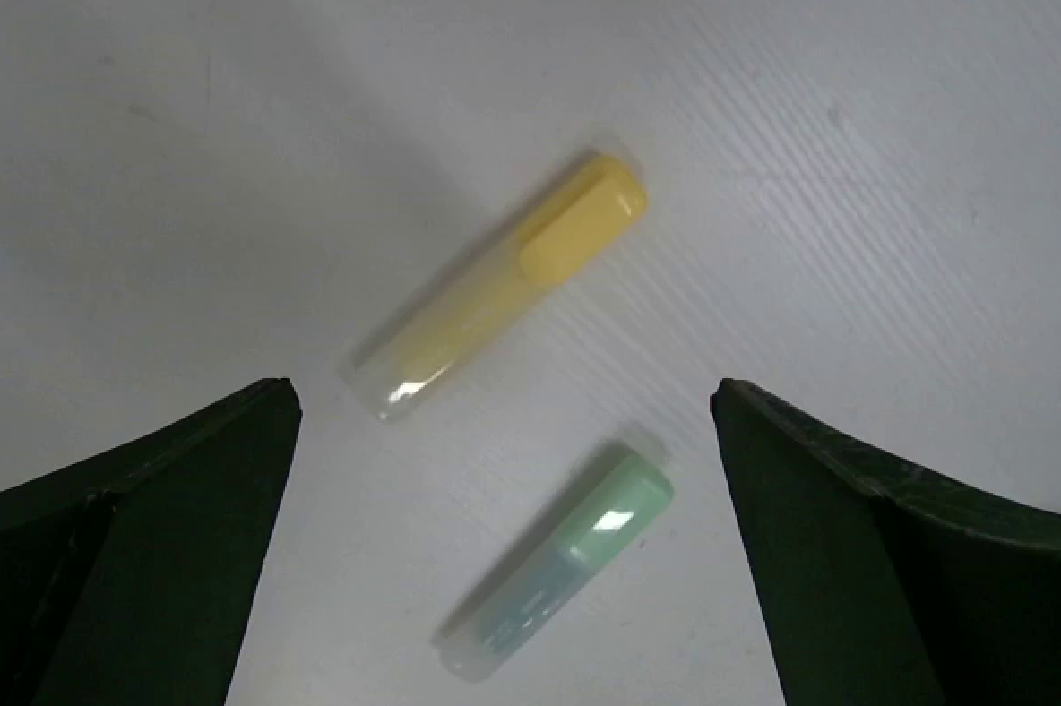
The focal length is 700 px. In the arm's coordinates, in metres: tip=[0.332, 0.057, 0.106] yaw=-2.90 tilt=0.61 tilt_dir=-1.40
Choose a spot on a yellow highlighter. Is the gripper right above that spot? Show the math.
Yellow highlighter: at (601, 199)
Spot straight below the gripper: (502, 298)
Gap right in the image ≈ 0.030 m
Gap up in the image ≈ 0.032 m
Image right, in the arm's axes = (cos(yaw), sin(yaw)) = (cos(-2.90), sin(-2.90)) = (-0.971, -0.239)
Image up, in the arm's axes = (-sin(yaw), cos(yaw)) = (0.239, -0.971)
Move = gap right × image right + gap up × image up = 0.030 × (-0.971, -0.239) + 0.032 × (0.239, -0.971) = (-0.021, -0.038) m
Target = tip + move = (0.332, 0.057) + (-0.021, -0.038) = (0.311, 0.019) m
Distance to move = √((-0.021)² + (-0.038)²) = 0.043 m
Lined up (within 0.02 m)? 0.043 ≥ 0.02, so no
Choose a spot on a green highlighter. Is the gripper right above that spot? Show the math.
Green highlighter: at (617, 511)
Spot straight below the gripper: (502, 298)
Gap right in the image ≈ 0.039 m
Gap up in the image ≈ -0.079 m
Image right, in the arm's axes = (cos(yaw), sin(yaw)) = (cos(-2.90), sin(-2.90)) = (-0.971, -0.239)
Image up, in the arm's axes = (-sin(yaw), cos(yaw)) = (0.239, -0.971)
Move = gap right × image right + gap up × image up = 0.039 × (-0.971, -0.239) + (-0.079) × (0.239, -0.971) = (-0.057, 0.067) m
Target = tip + move = (0.332, 0.057) + (-0.057, 0.067) = (0.275, 0.124) m
Distance to move = √((-0.057)² + 0.067²) = 0.088 m
Lined up (within 0.02 m)? 0.088 ≥ 0.02, so no
